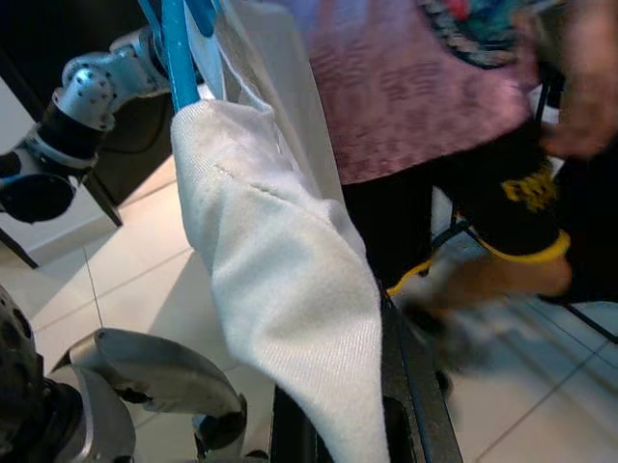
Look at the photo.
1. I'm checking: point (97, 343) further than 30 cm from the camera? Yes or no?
yes
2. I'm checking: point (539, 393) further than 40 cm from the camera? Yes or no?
yes
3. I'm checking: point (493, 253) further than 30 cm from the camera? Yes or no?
yes
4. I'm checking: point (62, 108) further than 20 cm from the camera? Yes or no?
yes
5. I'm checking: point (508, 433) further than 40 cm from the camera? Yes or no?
yes
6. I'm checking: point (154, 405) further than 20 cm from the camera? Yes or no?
yes
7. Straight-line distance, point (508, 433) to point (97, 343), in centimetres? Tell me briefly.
84.8 cm or so.
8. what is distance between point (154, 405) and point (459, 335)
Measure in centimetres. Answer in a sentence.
My estimate is 75.9 cm.
